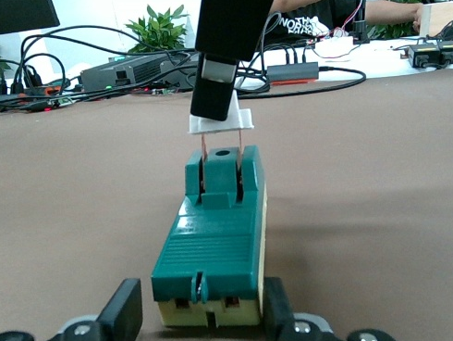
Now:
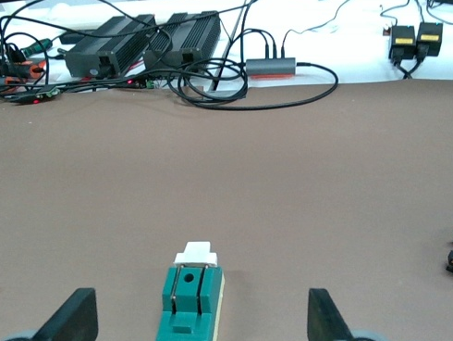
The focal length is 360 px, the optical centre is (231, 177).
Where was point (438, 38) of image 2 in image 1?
out of view
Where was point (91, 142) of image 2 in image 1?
[101, 125]
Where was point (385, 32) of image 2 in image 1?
[402, 56]
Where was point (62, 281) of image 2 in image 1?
[47, 212]
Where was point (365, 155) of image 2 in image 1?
[416, 109]
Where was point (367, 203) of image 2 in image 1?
[434, 135]
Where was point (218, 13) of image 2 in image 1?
hidden
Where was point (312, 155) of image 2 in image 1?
[353, 113]
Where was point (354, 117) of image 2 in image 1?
[392, 92]
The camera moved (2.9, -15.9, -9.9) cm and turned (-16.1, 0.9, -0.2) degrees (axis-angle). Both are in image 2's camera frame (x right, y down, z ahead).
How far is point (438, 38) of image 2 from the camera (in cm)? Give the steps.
In image 1: out of view, so can't triangulate
Depth by eye: about 68.3 cm
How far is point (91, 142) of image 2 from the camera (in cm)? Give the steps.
In image 1: (101, 125)
Lens distortion: small
Without the rotation = (101, 125) rotated by (16.1, -0.9, 0.2) degrees = (83, 13)
Shift in y = 13 - 142 = -129 px
Pixels from centre = 13 - 177 = -164 px
Depth = (focal length * move down - pixels from centre * move ahead) / shift = (360 * (-15.9) - (-164) * (-9.9)) / (-129) = (-5724 - 1623.6) / (-129) = -7347.6 / (-129) = 57.0 cm
